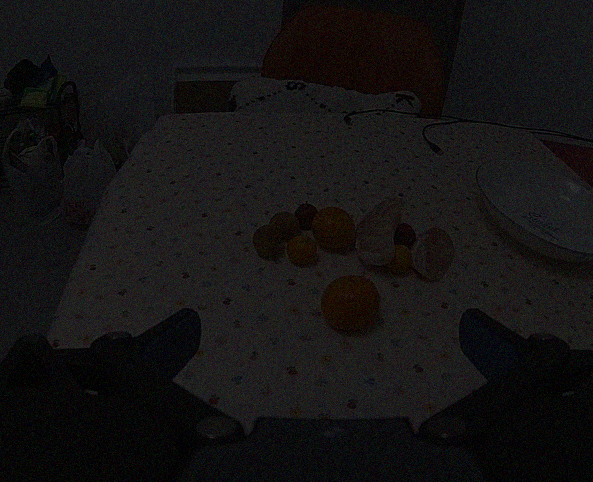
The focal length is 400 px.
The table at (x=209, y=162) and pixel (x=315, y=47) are 645 millimetres apart.
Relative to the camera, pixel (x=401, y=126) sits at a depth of 624 millimetres.
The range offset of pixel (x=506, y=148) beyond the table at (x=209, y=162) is 122 millimetres.
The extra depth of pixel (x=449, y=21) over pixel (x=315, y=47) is 664 millimetres.
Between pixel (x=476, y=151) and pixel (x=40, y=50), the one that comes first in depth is pixel (x=476, y=151).
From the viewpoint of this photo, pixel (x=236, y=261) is 340 millimetres away.
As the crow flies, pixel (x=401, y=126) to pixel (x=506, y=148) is 193 millimetres.
